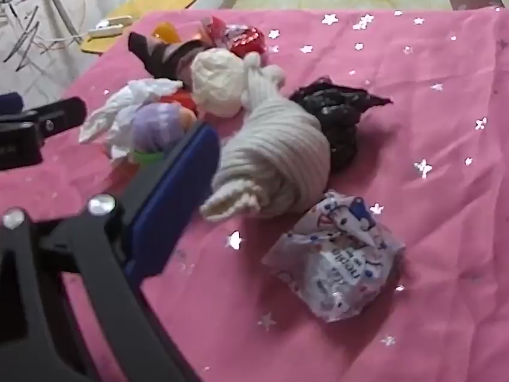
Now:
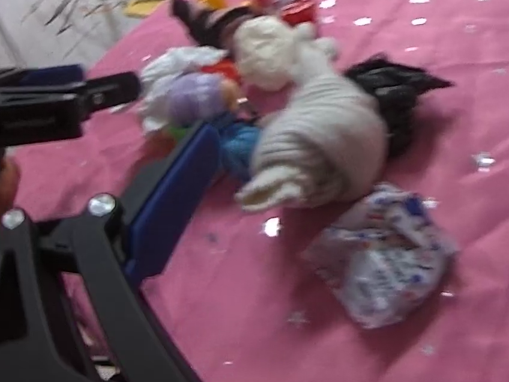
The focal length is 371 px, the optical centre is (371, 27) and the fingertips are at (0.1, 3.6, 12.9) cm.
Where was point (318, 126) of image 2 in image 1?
[270, 142]
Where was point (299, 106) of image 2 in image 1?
[251, 126]
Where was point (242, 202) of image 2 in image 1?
[206, 213]
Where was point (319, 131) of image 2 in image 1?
[270, 147]
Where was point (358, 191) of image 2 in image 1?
[309, 200]
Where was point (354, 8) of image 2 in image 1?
[298, 37]
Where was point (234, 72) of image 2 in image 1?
[190, 101]
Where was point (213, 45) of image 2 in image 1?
[168, 78]
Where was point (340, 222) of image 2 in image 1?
[294, 229]
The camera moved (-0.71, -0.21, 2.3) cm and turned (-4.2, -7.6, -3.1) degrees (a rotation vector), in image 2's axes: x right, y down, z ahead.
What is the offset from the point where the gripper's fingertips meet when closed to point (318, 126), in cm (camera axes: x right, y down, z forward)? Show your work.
In image 1: (270, 142)
Lens distortion: too large to triangulate
Estimated depth ≈ 16.2 cm
Right of the camera = (x - centre x) × depth / focal length = (318 - 371) × 16.2 / 371 = -2.3 cm
Down from the camera = (y - centre y) × depth / focal length = (126 - 27) × 16.2 / 371 = 4.3 cm
Offset = (right, down, depth) - fingertips = (-2.3, 4.3, 16.2) - (0.1, 3.6, 12.9) = (-2.4, 0.7, 3.3) cm
Is that point where the fingertips would close? no
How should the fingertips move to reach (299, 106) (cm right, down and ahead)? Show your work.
In image 1: (251, 126)
Lens distortion: too large to triangulate
Estimated depth ≈ 17.9 cm
Right of the camera ≈ -3.6 cm
Down from the camera ≈ 3.9 cm
Offset = (right, down, depth) - fingertips = (-3.6, 3.9, 17.9) - (0.1, 3.6, 12.9) = (-3.7, 0.3, 5.0) cm
Is that point where the fingertips would close? no
